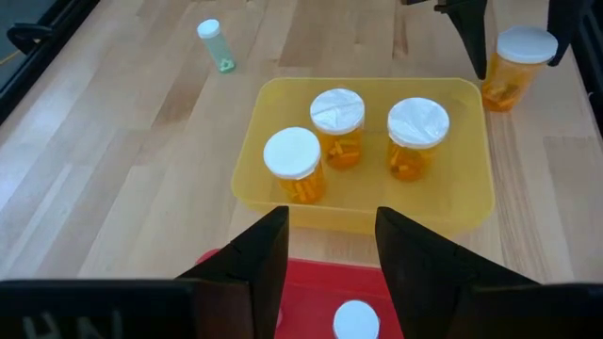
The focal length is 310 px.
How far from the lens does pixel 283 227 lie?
0.090m

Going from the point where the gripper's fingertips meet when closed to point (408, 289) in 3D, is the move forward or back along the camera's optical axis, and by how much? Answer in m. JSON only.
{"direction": "back", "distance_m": 0.031}

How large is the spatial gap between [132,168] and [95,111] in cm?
12.9

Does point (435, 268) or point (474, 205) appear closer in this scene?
point (435, 268)

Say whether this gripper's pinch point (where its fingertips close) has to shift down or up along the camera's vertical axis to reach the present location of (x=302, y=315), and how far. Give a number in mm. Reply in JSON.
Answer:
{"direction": "down", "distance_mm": 95}

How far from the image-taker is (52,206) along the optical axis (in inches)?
13.40

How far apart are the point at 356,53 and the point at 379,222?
1.093ft

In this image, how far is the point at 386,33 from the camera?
1.295 feet

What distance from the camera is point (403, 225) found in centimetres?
8.6

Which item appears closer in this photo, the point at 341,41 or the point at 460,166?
the point at 460,166

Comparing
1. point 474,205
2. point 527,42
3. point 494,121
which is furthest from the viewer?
point 494,121

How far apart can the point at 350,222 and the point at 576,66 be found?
31.0 cm

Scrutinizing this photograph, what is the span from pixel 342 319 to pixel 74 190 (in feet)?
1.108

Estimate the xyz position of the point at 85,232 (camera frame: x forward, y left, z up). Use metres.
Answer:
(0.317, 0.230, -0.062)

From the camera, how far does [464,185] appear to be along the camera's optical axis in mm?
258

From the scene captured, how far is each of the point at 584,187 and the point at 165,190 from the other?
0.396 meters

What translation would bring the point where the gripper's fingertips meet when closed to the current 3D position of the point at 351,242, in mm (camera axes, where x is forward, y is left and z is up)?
(158, -32, -42)

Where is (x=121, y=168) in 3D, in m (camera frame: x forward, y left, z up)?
(0.353, 0.213, 0.006)

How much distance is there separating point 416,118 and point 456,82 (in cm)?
5.1

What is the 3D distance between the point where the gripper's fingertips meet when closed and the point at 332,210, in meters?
0.106

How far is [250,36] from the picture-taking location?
1.432 feet

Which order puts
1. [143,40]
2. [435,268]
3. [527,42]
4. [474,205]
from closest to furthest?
[435,268]
[474,205]
[527,42]
[143,40]

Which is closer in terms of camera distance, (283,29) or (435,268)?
(435,268)

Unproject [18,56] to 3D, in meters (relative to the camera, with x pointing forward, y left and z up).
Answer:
(0.500, 0.472, 0.194)

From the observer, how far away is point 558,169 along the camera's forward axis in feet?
0.887

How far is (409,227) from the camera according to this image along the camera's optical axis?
0.281ft

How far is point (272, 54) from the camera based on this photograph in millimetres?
409
